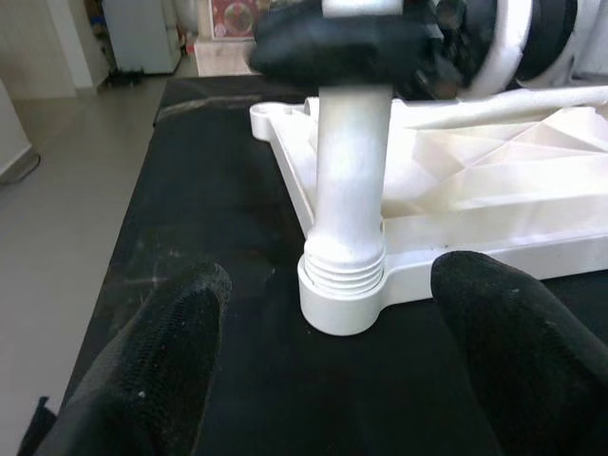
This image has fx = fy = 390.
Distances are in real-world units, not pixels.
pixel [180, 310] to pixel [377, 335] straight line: 188 millimetres
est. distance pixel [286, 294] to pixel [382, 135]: 138 millimetres
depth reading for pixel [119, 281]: 289 millimetres
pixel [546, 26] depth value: 143 millimetres
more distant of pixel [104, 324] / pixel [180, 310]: pixel [104, 324]
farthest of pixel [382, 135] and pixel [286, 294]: pixel [286, 294]
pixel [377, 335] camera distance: 243 millimetres
